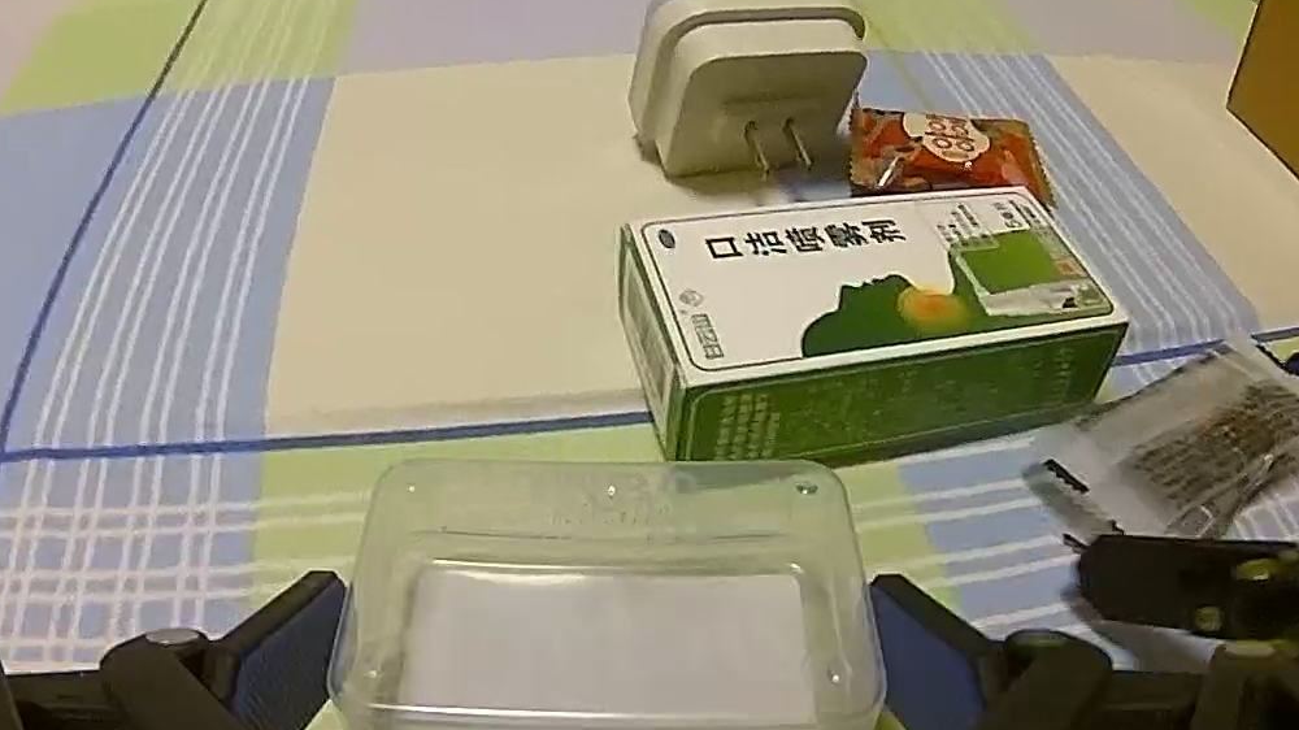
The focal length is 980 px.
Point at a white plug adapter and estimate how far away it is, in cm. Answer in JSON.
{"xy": [746, 75], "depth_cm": 25.4}
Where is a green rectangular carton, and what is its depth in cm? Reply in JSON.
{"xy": [832, 333], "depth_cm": 20.1}
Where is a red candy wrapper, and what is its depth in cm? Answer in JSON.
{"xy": [896, 151], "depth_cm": 28.5}
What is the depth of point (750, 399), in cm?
19.6
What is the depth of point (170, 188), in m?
0.282
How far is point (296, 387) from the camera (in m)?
0.227
